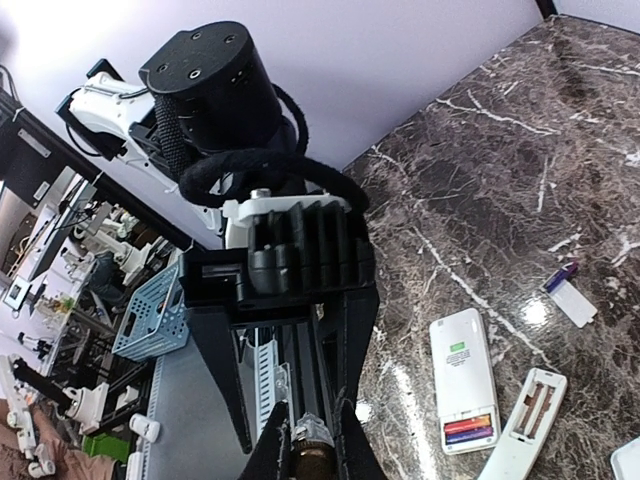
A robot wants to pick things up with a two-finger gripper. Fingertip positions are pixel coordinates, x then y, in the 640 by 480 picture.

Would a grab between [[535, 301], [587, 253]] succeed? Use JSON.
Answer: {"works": true}

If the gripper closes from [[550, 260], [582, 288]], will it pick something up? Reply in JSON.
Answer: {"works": true}

